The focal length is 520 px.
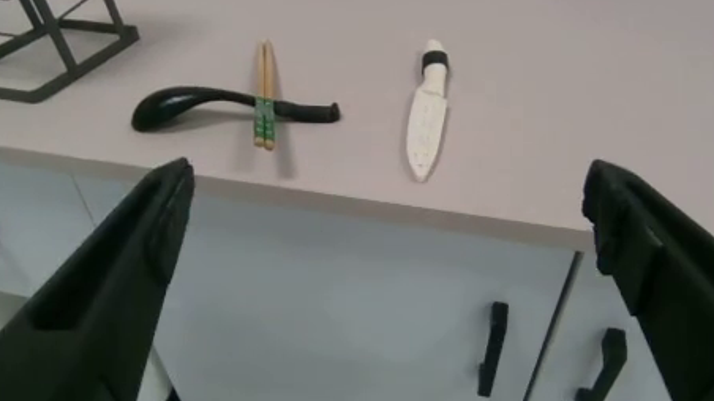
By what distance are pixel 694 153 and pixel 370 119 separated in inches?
9.53

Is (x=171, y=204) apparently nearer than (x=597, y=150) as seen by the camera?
Yes

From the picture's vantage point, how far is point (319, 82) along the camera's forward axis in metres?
0.468

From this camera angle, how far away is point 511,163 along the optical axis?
0.367 meters

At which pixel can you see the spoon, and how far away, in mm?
[160,106], 399 mm

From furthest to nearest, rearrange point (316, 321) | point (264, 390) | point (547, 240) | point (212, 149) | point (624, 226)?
point (264, 390) > point (316, 321) > point (212, 149) > point (547, 240) > point (624, 226)

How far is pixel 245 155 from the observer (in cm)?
38.2

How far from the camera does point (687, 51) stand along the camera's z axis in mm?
505

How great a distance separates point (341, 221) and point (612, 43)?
0.355 meters

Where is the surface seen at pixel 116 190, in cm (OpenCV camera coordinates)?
(-19.5, -0.8, 41.2)

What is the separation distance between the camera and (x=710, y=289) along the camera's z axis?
3.16 inches

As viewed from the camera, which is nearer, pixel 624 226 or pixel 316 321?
pixel 624 226

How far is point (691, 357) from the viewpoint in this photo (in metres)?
0.083

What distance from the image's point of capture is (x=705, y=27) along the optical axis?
21.81 inches

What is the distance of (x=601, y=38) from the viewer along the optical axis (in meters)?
0.532

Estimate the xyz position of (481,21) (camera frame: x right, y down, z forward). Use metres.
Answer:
(0.137, -0.201, 0.572)

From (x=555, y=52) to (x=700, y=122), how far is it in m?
0.152

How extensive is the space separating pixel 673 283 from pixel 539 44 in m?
0.483
